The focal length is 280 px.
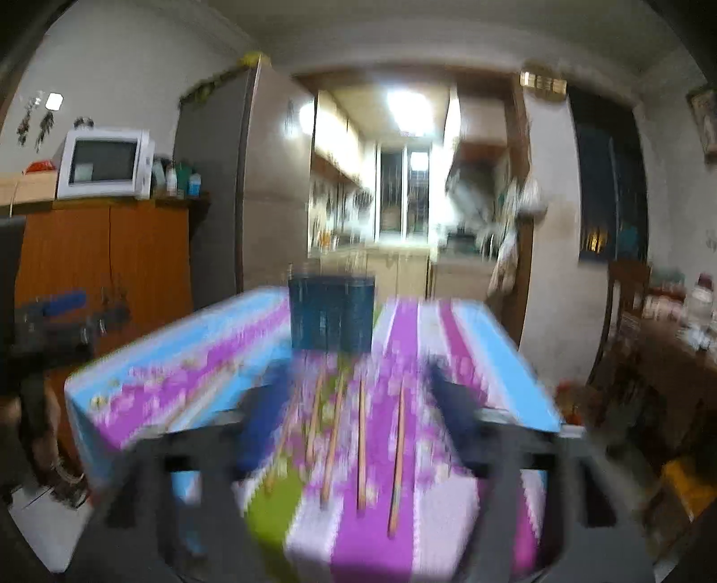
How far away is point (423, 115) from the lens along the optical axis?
249.3 cm

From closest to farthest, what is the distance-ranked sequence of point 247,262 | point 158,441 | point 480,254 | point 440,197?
1. point 158,441
2. point 247,262
3. point 480,254
4. point 440,197

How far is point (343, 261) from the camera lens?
88.18 inches

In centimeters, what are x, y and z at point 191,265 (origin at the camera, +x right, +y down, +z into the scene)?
(-82.1, -15.0, 115.1)

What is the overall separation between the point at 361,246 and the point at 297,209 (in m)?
1.958

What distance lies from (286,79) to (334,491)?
1583 millimetres

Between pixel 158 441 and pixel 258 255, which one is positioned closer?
pixel 158 441

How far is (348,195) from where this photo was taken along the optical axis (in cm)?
366.3

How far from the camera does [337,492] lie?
0.199 m

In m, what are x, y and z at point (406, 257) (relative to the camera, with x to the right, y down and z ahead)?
(0.555, -0.467, 3.259)

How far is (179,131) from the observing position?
108.1 centimetres

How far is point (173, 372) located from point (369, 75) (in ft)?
6.468

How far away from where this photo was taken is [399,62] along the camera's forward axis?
128.0 centimetres

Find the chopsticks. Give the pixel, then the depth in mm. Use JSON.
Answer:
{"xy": [361, 444], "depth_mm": 262}

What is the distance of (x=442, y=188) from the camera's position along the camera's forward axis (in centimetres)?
343.7

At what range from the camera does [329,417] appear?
309mm

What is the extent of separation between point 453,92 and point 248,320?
2189 millimetres

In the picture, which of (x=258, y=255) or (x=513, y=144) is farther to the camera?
(x=513, y=144)
